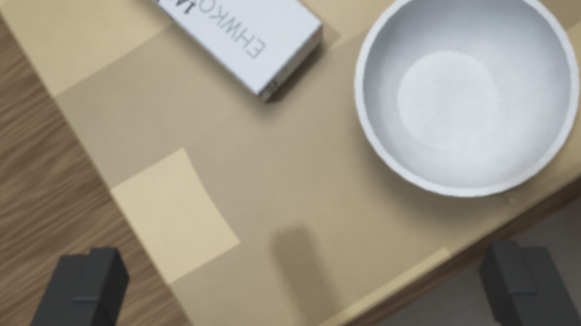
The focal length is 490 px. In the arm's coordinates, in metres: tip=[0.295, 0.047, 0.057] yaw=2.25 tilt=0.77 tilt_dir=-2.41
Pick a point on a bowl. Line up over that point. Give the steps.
Bowl: pixel (466, 85)
Spot straight below the gripper: (314, 230)
Error right in the picture ≈ 0.070 m
Error up in the picture ≈ 0.064 m
Picture right, in the arm's axes = (cos(yaw), sin(yaw)) = (cos(2.25), sin(2.25)) = (-0.628, 0.778)
Picture up, in the arm's axes = (-sin(yaw), cos(yaw)) = (-0.778, -0.628)
Move = error right × picture right + error up × picture up = 0.070 × (-0.628, 0.778) + 0.064 × (-0.778, -0.628) = (-0.094, 0.014) m
Target = tip + move = (0.295, 0.047) + (-0.094, 0.014) = (0.201, 0.061) m
Distance to move = √((-0.094)² + 0.014²) = 0.095 m
Lined up to begin with (within 0.02 m)? 0.095 ≥ 0.02, so no
